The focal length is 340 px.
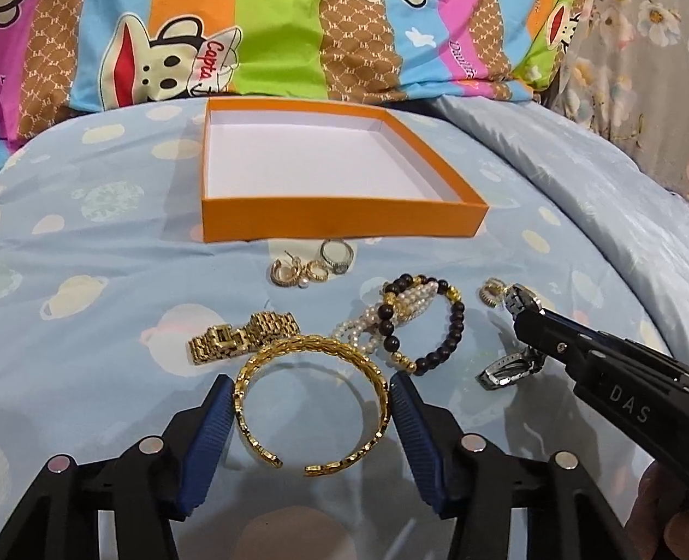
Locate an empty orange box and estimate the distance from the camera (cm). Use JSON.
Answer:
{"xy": [343, 221], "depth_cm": 21.2}

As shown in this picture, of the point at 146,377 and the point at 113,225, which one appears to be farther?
the point at 113,225

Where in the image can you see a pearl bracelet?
(364, 327)

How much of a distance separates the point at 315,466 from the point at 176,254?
0.460 ft

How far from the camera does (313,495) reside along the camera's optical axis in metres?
0.112

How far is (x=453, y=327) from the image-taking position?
183 millimetres

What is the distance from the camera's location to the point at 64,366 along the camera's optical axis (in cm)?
11.4

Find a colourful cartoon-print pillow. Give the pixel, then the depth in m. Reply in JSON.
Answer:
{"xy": [255, 19], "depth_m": 0.385}

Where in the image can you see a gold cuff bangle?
[310, 406]

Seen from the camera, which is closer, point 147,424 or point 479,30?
point 147,424

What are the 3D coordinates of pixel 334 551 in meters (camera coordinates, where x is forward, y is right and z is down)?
(0.097, 0.000, 0.103)

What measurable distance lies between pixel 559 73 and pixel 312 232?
1173mm

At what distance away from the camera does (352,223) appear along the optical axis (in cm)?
21.5

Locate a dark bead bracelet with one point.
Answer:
[441, 341]

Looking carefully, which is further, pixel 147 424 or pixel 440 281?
pixel 440 281

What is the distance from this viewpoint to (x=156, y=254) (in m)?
0.177

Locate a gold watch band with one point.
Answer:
[244, 344]

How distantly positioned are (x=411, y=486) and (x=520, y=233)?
10.09 inches

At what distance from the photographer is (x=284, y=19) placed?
0.403 meters

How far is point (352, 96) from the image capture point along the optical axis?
496 mm

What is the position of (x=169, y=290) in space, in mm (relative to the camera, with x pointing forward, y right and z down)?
(162, -93, 5)

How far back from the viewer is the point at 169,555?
0.120 ft

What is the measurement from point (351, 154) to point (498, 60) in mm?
620
